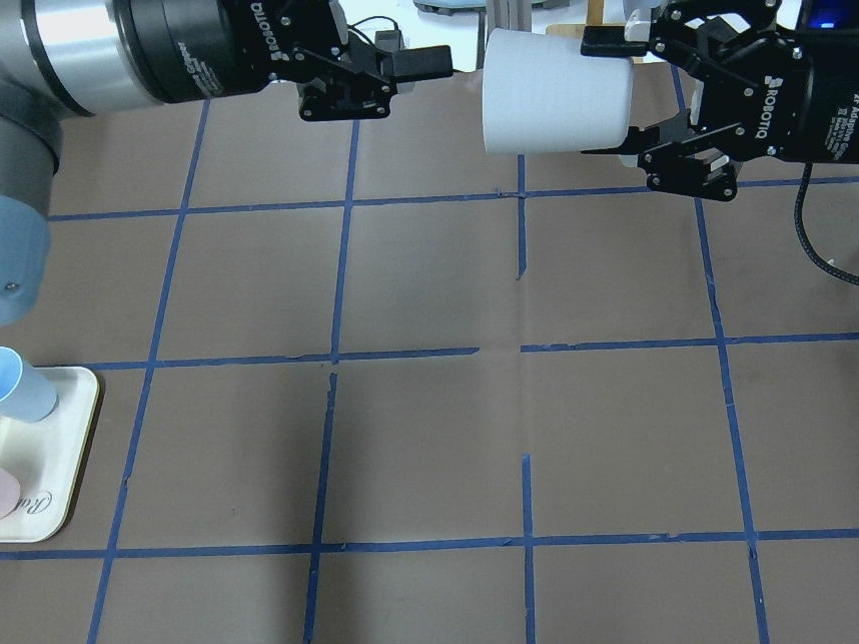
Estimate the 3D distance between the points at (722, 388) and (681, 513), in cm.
16.4
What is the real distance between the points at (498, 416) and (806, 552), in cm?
37.7
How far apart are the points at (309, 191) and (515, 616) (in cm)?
64.4
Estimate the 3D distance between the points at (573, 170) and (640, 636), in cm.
61.6
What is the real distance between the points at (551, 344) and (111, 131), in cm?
77.0
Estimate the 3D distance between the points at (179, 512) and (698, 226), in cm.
74.7
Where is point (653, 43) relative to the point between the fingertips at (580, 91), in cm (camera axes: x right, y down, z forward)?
3.6, -1.0, -4.2
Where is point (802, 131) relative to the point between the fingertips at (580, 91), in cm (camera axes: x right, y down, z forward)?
12.0, 3.8, -4.0
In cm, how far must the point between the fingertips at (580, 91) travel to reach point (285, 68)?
17.9
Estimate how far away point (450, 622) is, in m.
0.754
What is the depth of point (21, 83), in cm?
37.8
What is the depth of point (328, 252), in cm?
95.6
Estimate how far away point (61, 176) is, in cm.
104.2
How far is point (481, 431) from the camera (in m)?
0.841
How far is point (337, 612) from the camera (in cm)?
76.7
